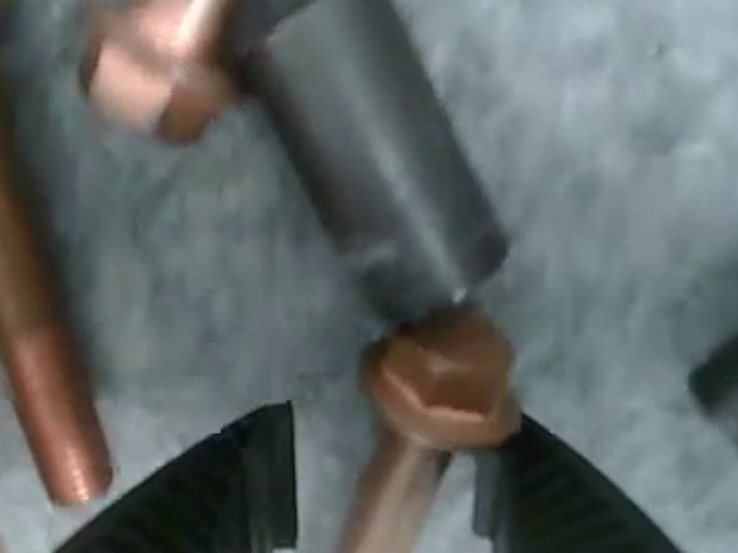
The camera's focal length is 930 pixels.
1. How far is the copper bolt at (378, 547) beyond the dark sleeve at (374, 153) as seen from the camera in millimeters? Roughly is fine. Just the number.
27
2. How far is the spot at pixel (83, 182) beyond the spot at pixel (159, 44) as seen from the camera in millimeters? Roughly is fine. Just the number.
21
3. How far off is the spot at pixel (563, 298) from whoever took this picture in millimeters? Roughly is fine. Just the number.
118
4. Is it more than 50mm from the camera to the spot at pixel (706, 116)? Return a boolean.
true
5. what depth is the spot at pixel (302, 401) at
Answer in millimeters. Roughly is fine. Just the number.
126
